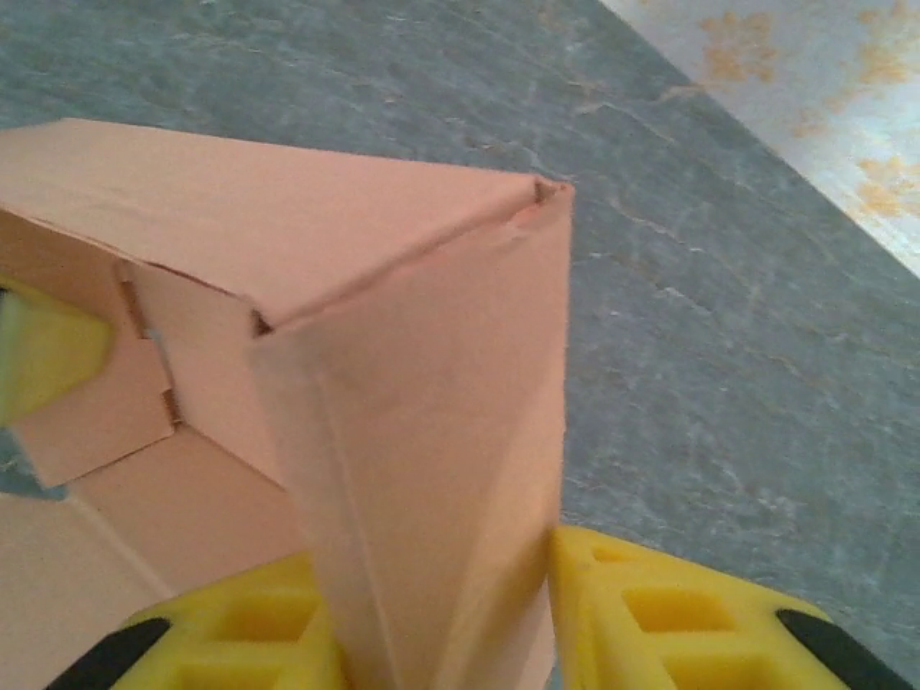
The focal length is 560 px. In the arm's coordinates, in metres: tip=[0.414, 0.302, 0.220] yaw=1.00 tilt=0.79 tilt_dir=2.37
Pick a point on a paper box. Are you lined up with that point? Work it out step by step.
Paper box: at (355, 315)
Going straight down, the gripper lands at: (468, 551)
Error right in the picture ≈ -0.021 m
Error up in the picture ≈ 0.021 m
Picture right, in the arm's axes = (cos(yaw), sin(yaw)) = (cos(1.00), sin(1.00)) = (0.540, 0.841)
Picture up, in the arm's axes = (-sin(yaw), cos(yaw)) = (-0.841, 0.540)
Move = error right × picture right + error up × picture up = -0.021 × (0.540, 0.841) + 0.021 × (-0.841, 0.540) = (-0.029, -0.006) m
Target = tip + move = (0.414, 0.302) + (-0.029, -0.006) = (0.385, 0.296) m
Length of the move = √((-0.029)² + (-0.006)²) = 0.030 m
Lined up (within 0.02 m)? 0.030 ≥ 0.02, so no
